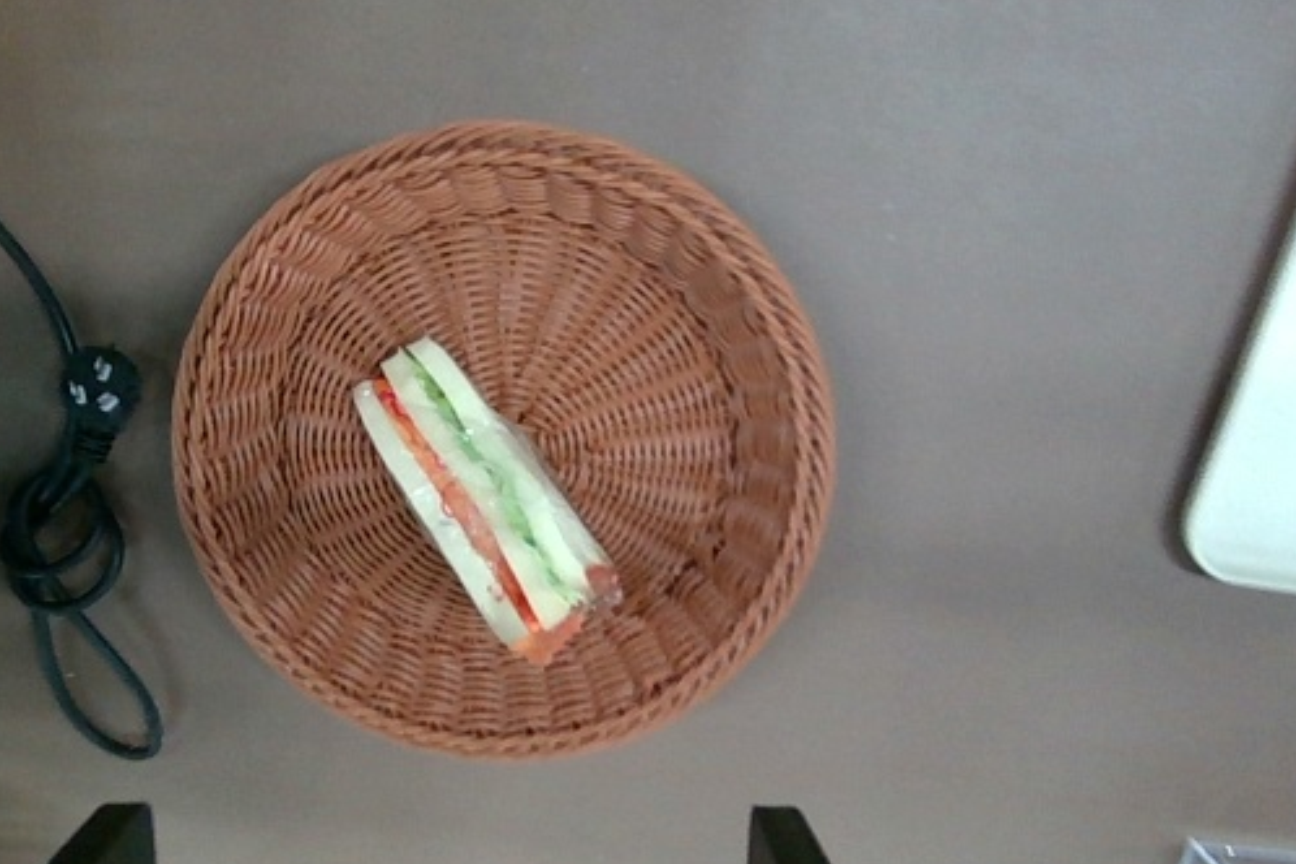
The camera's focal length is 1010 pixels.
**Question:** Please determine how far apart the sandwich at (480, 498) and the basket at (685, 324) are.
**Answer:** roughly 13 cm

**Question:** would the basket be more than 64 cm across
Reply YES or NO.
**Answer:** NO

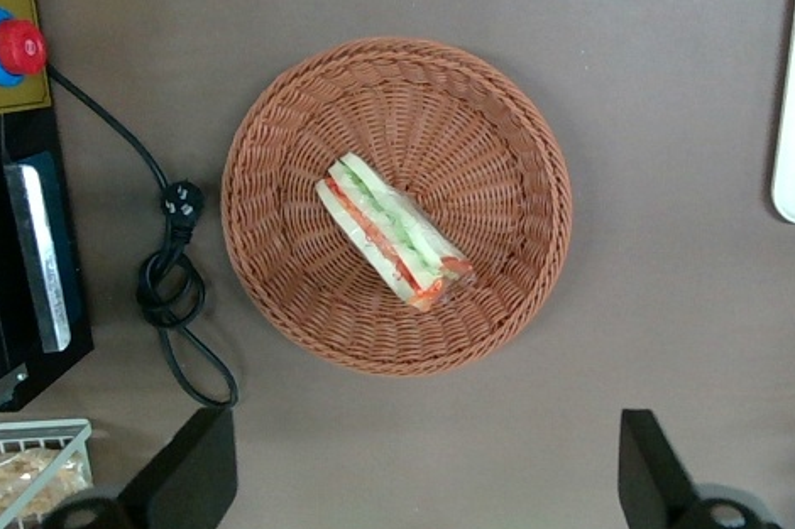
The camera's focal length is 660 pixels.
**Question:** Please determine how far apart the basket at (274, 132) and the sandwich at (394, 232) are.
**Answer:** roughly 14 cm

